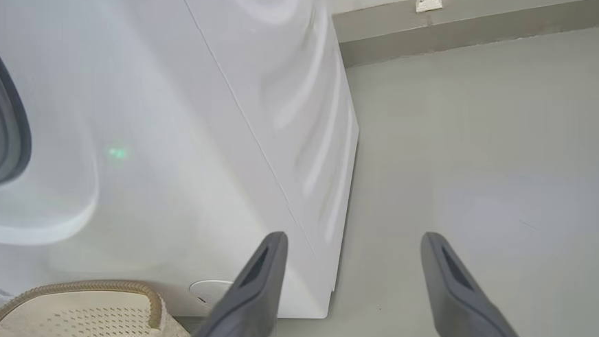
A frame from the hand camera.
farther from viewpoint the spot at pixel x=213, y=328 vs the spot at pixel x=141, y=110	The spot at pixel x=141, y=110.
the spot at pixel x=367, y=272 → the spot at pixel x=84, y=296 length	38 cm.
the spot at pixel x=347, y=105 → the spot at pixel x=52, y=226 length	47 cm.
